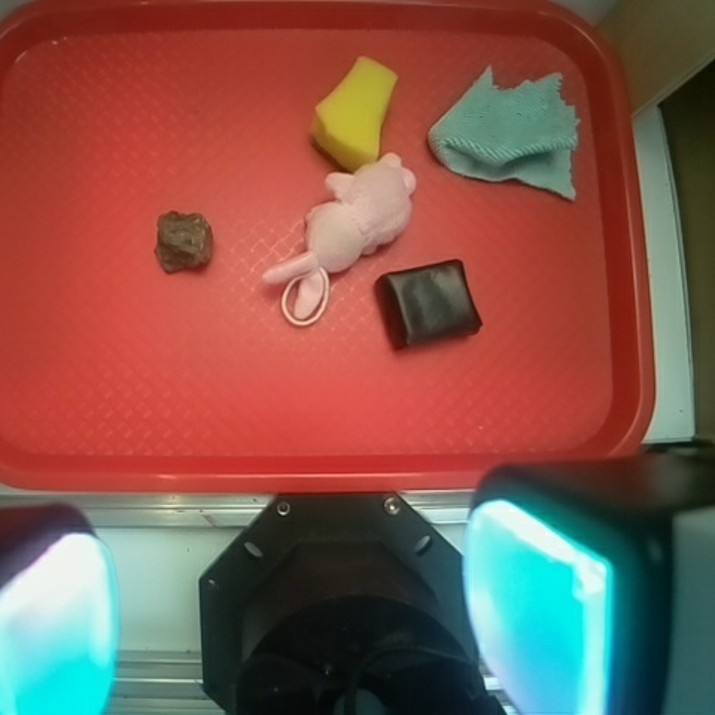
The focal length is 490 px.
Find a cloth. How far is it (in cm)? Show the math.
Position in the image: (508, 134)
Endpoints: (433, 125), (579, 137)
Span in the image = √((579 − 433)² + (137 − 125)²) = 146 px
Physical span ≈ 9.6 cm
Depth = focal length × physical span ÷ span in the image = 490 × 9.6 ÷ 146 = 32.2 cm
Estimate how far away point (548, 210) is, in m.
0.31
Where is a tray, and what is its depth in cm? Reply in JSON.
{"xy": [94, 374], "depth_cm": 29.9}
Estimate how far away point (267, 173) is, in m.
0.31
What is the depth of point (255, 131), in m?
0.31
